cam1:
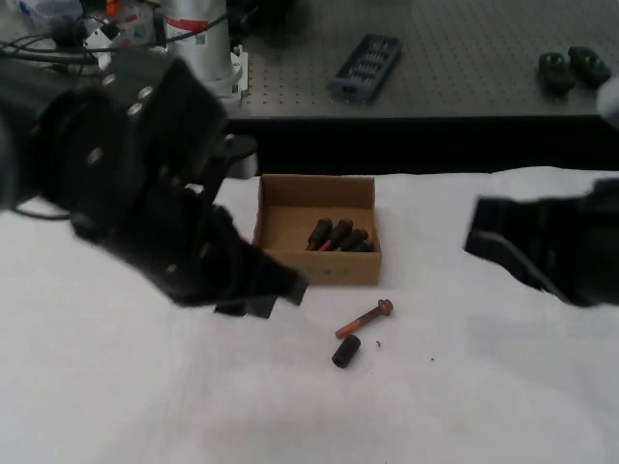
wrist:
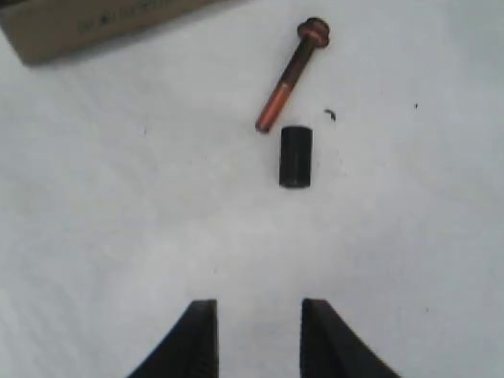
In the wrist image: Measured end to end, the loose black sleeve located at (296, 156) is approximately 3.3 centimeters.
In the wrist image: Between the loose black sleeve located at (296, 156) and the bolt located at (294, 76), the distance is 4.5 centimeters.
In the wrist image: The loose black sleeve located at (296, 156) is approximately 1.7 centimeters in width.
